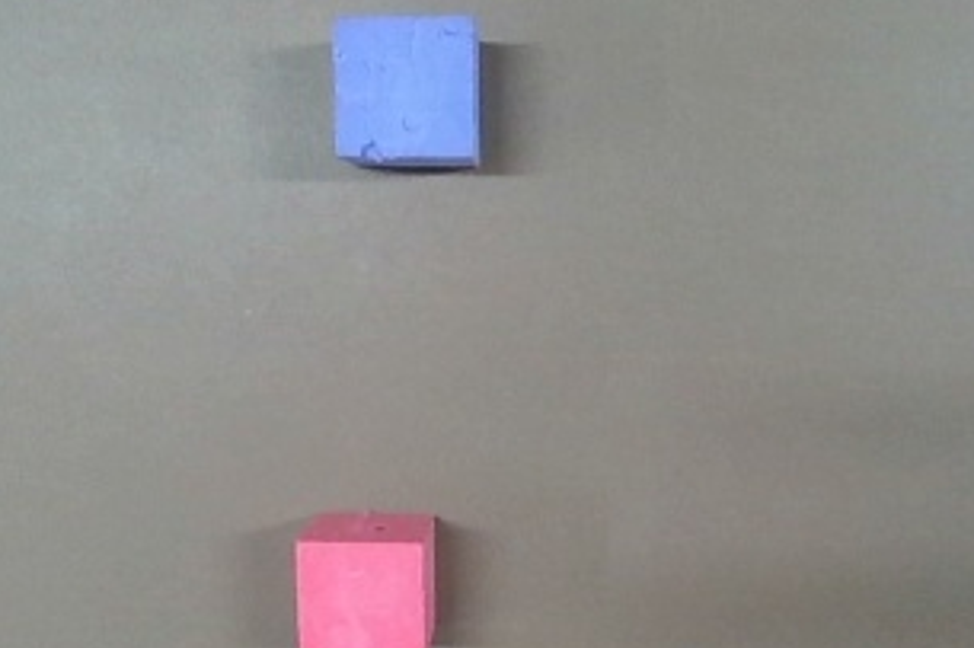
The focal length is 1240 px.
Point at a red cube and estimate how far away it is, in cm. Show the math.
Location: (368, 592)
Edges: (295, 590), (435, 590)
Size in pixels = 435 - 295 = 140 px
Actual size ≈ 6.6 cm
Depth = focal length × actual size / size in pixels = 1240 × 6.6 / 140 = 58.5 cm
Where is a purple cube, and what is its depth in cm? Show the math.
Location: (407, 87)
Edges: (407, 17), (407, 170)
Size in pixels = 170 - 17 = 153 px
Actual size ≈ 6.4 cm
Depth = focal length × actual size / size in pixels = 1240 × 6.4 / 153 = 51.9 cm
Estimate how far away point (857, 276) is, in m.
0.602
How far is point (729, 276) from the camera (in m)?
0.604
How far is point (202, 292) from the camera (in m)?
0.611
